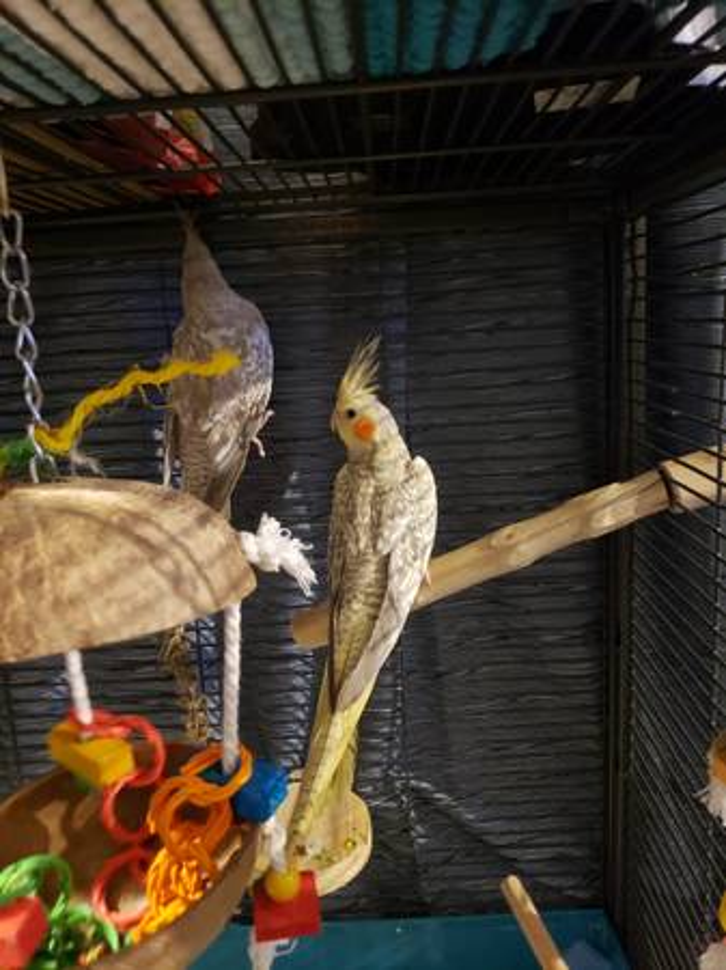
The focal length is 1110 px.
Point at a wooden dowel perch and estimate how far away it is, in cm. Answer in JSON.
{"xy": [552, 533], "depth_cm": 59.7}
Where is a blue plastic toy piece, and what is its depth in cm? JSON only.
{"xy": [255, 790], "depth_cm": 44.9}
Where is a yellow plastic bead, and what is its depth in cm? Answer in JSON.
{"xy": [91, 755], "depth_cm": 41.2}
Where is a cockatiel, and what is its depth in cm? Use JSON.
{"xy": [212, 417], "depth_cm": 66.6}
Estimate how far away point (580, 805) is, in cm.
84.4
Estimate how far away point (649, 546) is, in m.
0.744
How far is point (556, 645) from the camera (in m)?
0.816
